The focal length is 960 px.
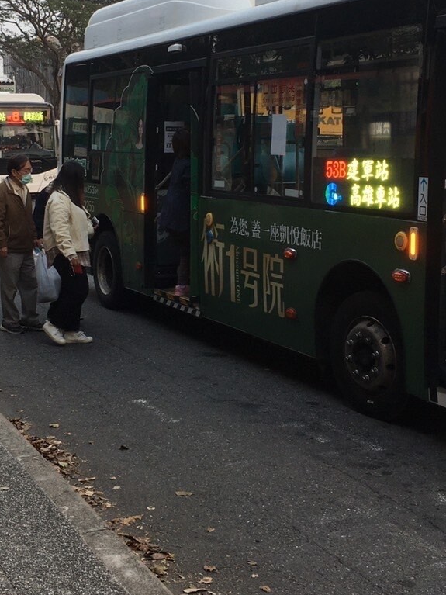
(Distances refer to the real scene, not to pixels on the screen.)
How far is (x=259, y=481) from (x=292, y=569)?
3.72 ft

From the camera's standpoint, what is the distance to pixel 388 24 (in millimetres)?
6346

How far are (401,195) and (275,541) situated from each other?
248cm

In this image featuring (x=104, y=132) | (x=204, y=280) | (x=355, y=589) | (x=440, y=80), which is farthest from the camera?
(x=104, y=132)

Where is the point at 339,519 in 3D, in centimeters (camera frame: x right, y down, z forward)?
(62, 117, 524)

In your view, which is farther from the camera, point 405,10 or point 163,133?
point 163,133

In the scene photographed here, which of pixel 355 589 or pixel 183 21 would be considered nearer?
pixel 355 589

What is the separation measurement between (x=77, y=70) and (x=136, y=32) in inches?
59.9

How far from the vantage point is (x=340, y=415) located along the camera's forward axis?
23.3 ft

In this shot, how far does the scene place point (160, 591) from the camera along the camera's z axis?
4167 millimetres

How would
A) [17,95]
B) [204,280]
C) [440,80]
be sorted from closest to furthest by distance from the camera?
[440,80]
[204,280]
[17,95]

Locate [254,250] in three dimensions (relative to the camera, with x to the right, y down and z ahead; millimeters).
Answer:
(261, -401, 8104)

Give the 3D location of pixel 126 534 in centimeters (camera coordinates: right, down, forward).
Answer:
(-50, 121, 506)

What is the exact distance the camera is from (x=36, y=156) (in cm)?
2700

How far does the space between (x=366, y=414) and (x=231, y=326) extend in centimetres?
218

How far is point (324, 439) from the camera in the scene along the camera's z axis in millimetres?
6538

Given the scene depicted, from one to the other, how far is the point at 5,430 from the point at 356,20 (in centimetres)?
367

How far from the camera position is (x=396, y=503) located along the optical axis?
5.48 meters

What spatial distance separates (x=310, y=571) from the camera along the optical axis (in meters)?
4.65

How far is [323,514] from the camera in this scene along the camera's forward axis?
529cm

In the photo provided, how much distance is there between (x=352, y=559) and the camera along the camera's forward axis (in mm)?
4765

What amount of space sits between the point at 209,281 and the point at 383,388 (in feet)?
8.45

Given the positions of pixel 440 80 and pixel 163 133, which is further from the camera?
pixel 163 133
